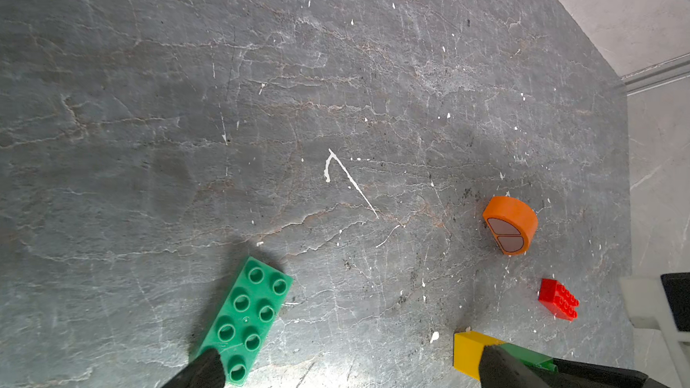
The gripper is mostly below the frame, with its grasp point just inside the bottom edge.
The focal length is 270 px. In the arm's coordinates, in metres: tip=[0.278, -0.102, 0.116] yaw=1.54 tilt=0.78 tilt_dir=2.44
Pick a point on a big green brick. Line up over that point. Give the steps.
Big green brick: pixel (246, 317)
Where the gripper would land: (275, 310)
Error right in the picture ≈ -0.022 m
Error up in the picture ≈ 0.002 m
Picture right, in the arm's axes = (cos(yaw), sin(yaw)) = (cos(1.54), sin(1.54)) = (0.031, 1.000)
Picture up, in the arm's axes = (-sin(yaw), cos(yaw)) = (-1.000, 0.031)
Move = error right * picture right + error up * picture up = -0.022 * (0.031, 1.000) + 0.002 * (-1.000, 0.031) = (-0.003, -0.022) m
New position = tip + move = (0.278, -0.102) + (-0.003, -0.022) = (0.275, -0.124) m
Distance to move = sqrt((-0.003)^2 + (-0.022)^2) = 0.022 m
Lined up before the move (within 0.02 m)? 0.022 >= 0.02, so no
